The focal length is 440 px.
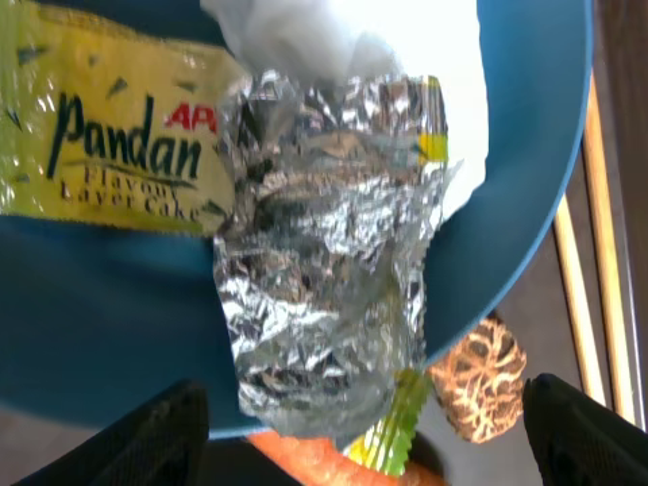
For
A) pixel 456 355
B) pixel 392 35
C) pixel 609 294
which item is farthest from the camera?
pixel 609 294

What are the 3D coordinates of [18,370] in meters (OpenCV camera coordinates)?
(-0.066, 0.028, 0.102)

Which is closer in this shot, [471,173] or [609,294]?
[471,173]

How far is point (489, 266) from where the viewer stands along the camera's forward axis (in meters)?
0.13

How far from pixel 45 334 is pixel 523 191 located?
5.44 inches

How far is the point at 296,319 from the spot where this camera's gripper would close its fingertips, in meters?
0.03

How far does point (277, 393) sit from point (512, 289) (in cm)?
11.7

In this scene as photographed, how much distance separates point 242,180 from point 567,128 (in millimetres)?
98

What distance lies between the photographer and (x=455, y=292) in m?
0.13

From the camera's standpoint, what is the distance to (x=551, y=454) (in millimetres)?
80

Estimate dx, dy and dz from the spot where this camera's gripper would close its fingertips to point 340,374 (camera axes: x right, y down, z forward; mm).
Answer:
(-4, -2, 11)

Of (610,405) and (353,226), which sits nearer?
(353,226)

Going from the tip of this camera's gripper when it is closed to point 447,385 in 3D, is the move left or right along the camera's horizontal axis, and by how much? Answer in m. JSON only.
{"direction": "right", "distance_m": 0.035}

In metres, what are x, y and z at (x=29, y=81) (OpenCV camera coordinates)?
(-0.075, -0.041, 0.120)

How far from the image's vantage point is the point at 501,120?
143 mm

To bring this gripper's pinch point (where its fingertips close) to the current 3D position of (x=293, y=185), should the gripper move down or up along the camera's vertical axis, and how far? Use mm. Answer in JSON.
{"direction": "up", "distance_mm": 48}

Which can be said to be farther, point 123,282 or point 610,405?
point 610,405

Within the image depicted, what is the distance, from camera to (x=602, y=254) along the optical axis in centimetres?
18.4

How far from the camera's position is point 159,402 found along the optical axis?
8.1 cm

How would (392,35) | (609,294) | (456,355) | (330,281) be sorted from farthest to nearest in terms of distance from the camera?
(609,294), (456,355), (392,35), (330,281)

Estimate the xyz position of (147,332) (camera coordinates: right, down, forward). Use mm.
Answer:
(-49, 25, 129)

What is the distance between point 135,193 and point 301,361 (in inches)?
2.68

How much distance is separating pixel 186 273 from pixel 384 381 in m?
0.07

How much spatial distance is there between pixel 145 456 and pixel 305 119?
0.08 m

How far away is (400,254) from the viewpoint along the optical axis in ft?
0.36

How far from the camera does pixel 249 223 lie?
0.377 ft

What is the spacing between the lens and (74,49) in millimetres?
120
